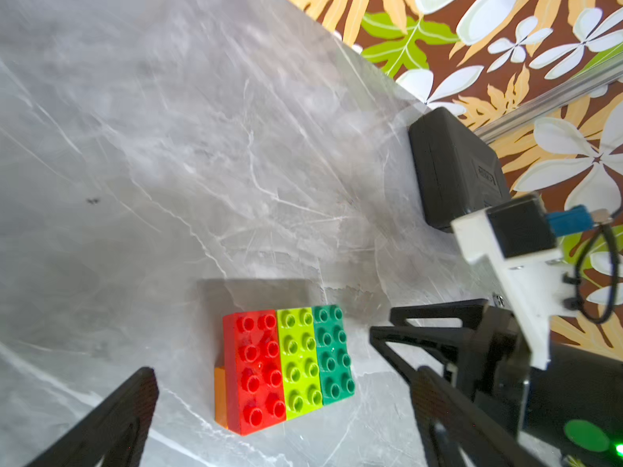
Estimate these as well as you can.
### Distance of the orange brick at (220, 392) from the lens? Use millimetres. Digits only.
172

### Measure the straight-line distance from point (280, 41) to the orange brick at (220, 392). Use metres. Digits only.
0.368

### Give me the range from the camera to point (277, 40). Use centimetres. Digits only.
33.5

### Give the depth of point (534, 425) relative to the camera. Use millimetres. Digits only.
169

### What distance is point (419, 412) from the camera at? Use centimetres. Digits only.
9.6

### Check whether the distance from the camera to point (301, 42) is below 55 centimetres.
Yes

